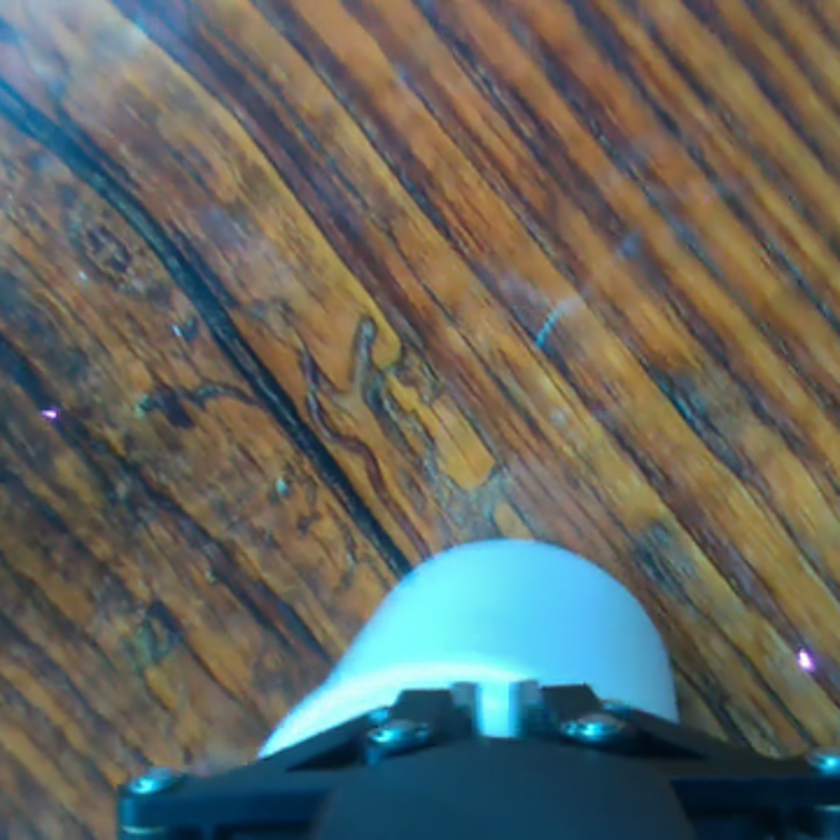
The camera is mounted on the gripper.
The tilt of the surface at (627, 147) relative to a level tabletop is 0°.
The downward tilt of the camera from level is 73°.
